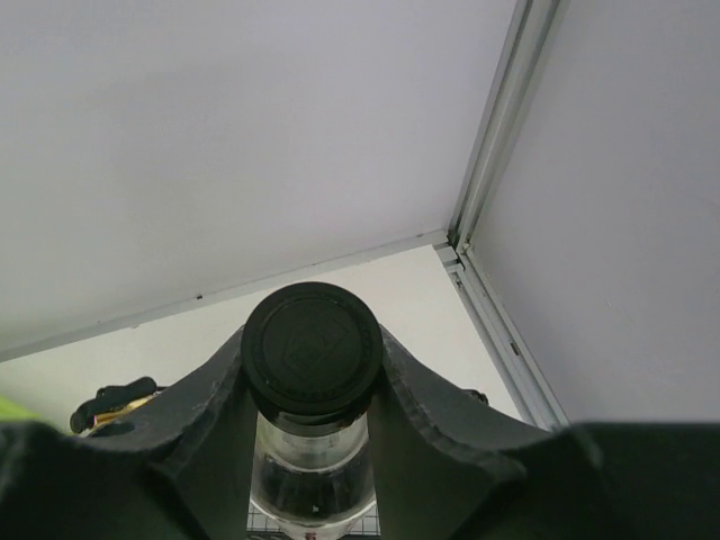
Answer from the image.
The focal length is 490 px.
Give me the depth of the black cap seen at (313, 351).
0.100 metres

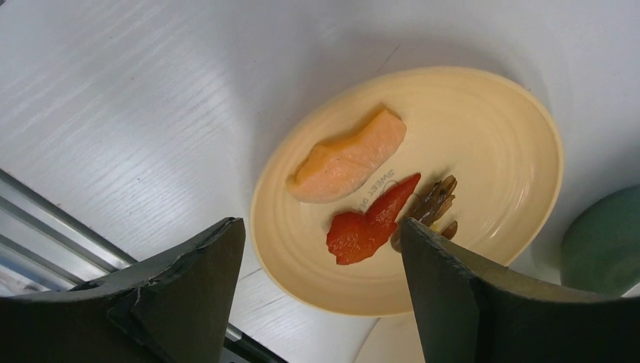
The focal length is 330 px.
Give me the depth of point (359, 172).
0.203 metres

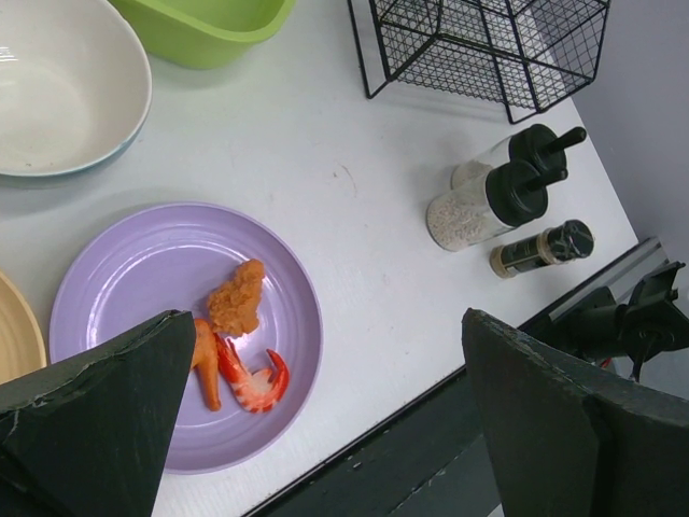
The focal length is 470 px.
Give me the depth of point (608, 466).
0.071 metres

